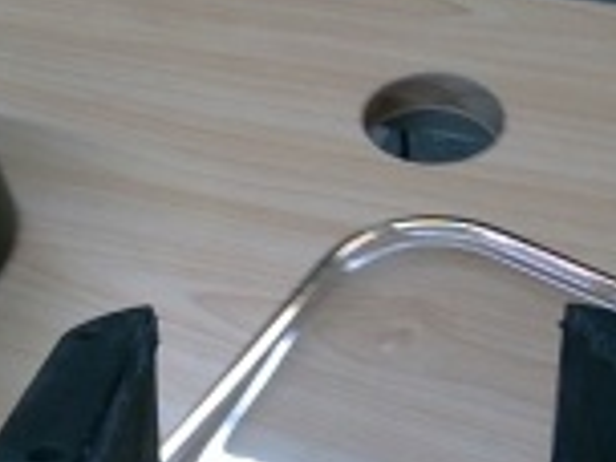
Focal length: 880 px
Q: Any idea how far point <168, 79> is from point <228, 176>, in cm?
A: 6.3 centimeters
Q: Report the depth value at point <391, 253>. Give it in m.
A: 0.273 meters
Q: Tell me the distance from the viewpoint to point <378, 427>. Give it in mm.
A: 231 millimeters
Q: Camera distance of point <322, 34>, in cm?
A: 35.6 centimeters
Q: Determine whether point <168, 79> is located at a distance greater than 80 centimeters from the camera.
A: no
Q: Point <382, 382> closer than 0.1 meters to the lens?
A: no
